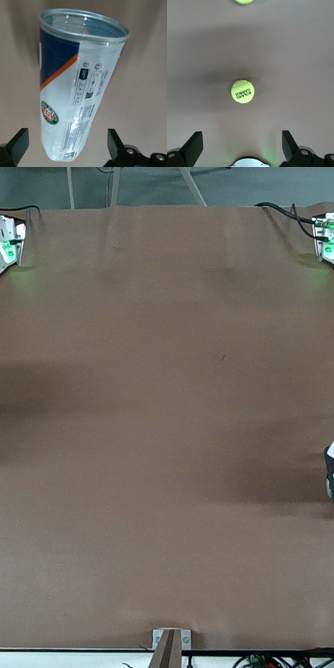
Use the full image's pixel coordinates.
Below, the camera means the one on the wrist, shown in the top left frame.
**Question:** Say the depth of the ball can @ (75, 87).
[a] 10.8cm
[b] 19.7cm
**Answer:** a

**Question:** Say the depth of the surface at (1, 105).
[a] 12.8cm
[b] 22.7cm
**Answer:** b

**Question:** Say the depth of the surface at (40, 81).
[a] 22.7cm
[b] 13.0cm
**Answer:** b

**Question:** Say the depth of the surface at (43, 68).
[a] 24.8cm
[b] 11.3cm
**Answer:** b

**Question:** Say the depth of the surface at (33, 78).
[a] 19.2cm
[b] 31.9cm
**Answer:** a

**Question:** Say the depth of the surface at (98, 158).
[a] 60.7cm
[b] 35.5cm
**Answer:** b

